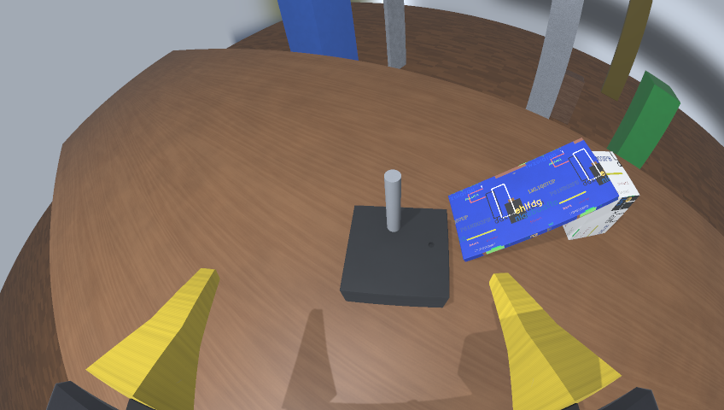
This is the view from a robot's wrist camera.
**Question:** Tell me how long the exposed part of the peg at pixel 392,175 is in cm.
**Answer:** 5

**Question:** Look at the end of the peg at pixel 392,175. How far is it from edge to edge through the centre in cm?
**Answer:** 1

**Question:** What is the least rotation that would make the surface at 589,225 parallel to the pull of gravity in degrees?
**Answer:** 0

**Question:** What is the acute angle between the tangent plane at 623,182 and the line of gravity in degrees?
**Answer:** 90

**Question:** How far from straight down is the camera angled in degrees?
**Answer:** 37

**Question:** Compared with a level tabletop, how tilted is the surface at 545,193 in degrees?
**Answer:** 30

